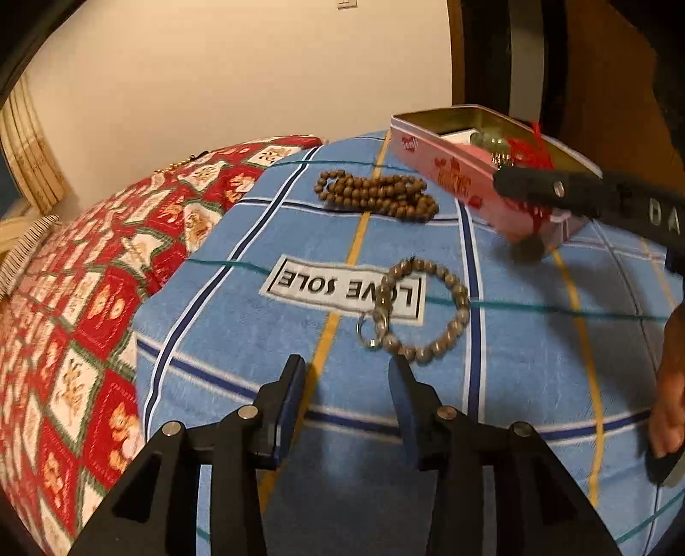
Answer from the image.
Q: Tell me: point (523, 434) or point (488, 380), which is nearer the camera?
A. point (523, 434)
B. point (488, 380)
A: A.
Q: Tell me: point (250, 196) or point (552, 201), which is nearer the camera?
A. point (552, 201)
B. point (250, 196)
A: A.
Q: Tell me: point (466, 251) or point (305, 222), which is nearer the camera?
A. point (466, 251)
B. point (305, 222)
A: A.
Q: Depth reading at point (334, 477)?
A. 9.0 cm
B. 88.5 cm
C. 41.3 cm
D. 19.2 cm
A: A.
